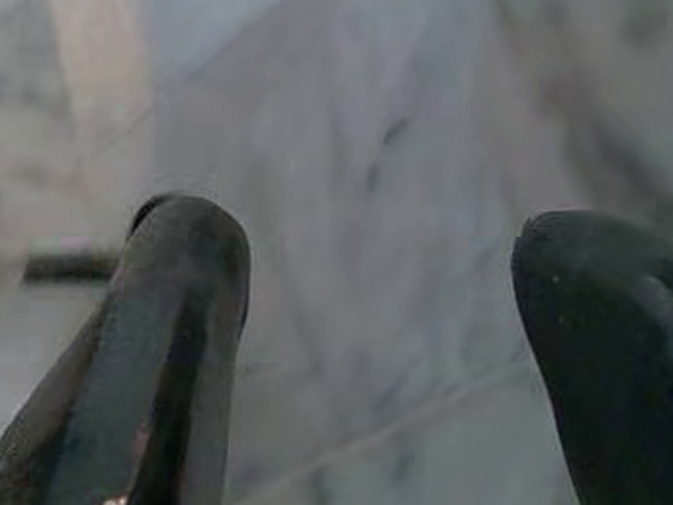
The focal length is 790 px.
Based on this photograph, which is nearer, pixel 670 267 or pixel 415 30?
pixel 670 267

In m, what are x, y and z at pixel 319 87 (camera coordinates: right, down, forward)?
(-0.013, -0.132, 0.625)

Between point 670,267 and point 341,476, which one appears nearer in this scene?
point 670,267

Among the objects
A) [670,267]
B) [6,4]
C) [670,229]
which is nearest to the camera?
[670,267]

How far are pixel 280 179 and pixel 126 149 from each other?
12.5 cm

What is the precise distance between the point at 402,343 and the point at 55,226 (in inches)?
11.51

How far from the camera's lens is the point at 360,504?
65.8 cm

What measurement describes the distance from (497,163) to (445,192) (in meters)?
0.049

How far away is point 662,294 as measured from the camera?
0.076m

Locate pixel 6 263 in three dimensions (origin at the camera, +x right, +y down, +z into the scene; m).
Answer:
(-0.262, 0.009, 0.616)

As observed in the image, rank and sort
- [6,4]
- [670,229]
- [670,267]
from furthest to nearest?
[670,229] → [6,4] → [670,267]

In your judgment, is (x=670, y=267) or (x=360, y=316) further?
(x=360, y=316)

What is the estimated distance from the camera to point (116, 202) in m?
0.618

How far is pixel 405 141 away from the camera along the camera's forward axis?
0.635 m

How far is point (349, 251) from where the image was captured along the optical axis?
0.640 meters

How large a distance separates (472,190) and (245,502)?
12.19 inches

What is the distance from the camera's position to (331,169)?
2.071ft

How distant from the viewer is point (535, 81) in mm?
641

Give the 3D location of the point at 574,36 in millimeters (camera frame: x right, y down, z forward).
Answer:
(190, -174, 640)

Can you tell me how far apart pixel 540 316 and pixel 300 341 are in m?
0.551

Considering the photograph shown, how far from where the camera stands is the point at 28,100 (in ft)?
1.986

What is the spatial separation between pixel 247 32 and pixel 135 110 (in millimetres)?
108

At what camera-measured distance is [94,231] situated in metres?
0.619
